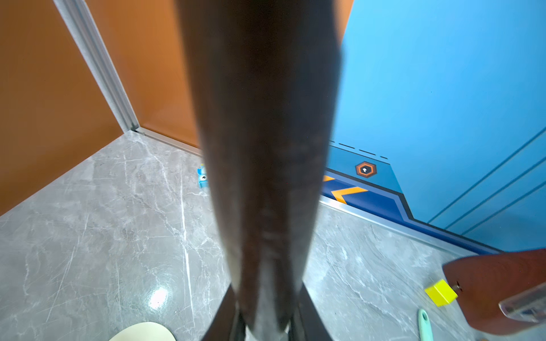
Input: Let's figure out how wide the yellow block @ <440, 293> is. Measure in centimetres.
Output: 3.9 centimetres
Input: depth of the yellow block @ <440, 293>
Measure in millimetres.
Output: 356 millimetres
